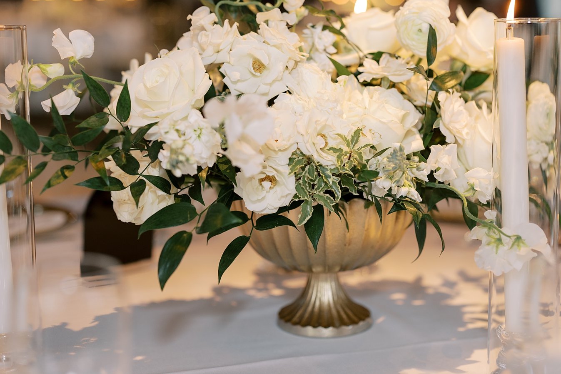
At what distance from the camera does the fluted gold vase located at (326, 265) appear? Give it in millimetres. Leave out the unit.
953
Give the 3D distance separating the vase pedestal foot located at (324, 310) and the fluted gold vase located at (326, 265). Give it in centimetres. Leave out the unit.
6
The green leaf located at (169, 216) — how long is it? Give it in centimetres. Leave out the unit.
5
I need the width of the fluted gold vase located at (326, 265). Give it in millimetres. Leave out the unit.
171
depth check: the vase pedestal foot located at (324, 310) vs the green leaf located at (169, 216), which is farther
vase pedestal foot
